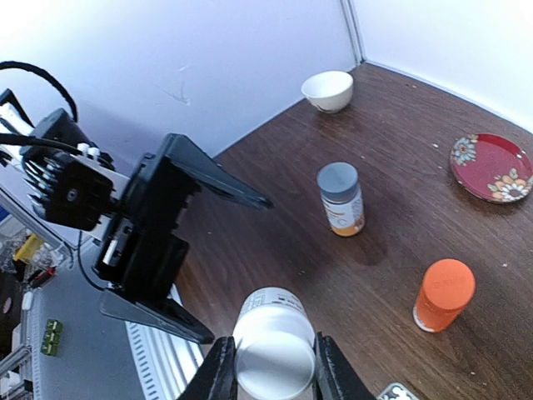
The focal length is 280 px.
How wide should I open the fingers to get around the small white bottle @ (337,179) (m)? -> about 0.052 m
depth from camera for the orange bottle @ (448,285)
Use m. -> about 0.219 m
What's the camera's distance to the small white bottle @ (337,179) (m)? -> about 0.346 m
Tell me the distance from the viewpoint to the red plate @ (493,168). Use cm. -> about 37.1 cm
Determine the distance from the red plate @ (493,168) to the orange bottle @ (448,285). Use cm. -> about 28.9 cm
